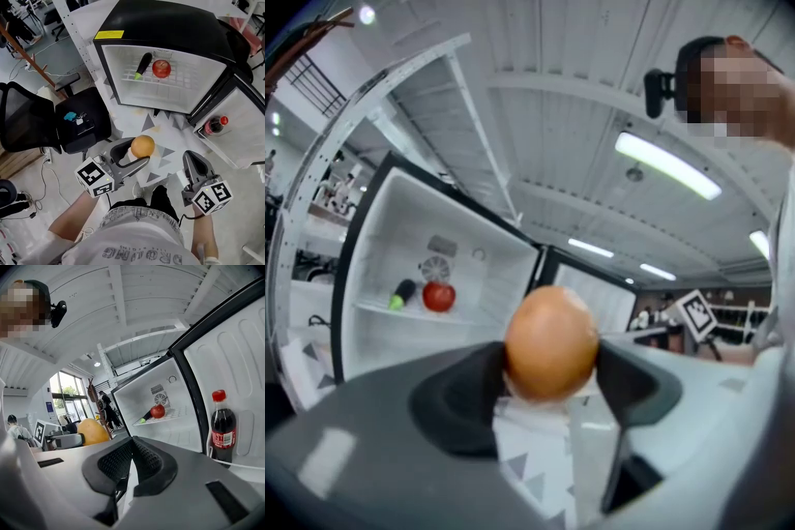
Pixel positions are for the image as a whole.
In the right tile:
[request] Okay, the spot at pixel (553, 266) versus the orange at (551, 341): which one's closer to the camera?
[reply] the orange at (551, 341)
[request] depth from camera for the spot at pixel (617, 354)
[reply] 0.062m
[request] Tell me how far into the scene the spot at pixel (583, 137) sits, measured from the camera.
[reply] 1.440m
